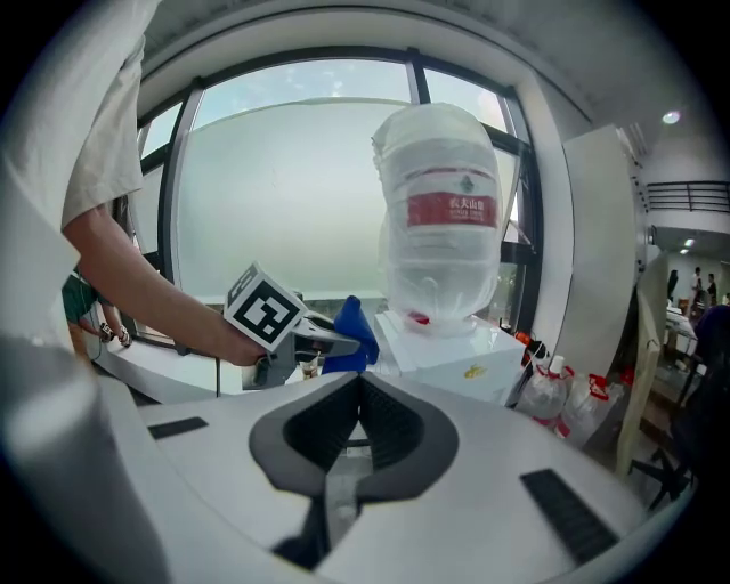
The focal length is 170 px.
Q: Can you see the dispenser? (Y/N)
A: Y
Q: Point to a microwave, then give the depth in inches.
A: not visible
